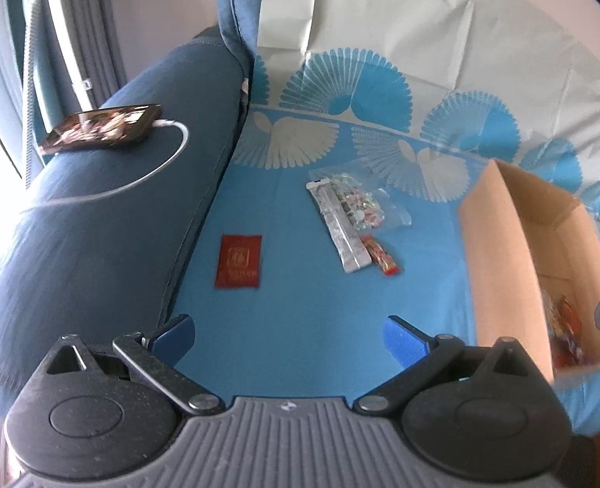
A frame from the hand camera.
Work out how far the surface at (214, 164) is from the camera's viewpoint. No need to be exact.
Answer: It's roughly 43cm from the lens.
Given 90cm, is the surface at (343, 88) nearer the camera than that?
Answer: yes
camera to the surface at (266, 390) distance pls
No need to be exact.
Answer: I'd estimate 30cm.
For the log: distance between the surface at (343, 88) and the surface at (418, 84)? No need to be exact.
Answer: Somewhere around 16cm.
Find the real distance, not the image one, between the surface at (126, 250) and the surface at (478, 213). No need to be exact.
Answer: About 50cm, straight-line.
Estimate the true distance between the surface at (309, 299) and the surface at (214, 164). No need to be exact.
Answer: ~25cm
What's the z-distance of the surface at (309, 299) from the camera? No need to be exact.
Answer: 37cm.
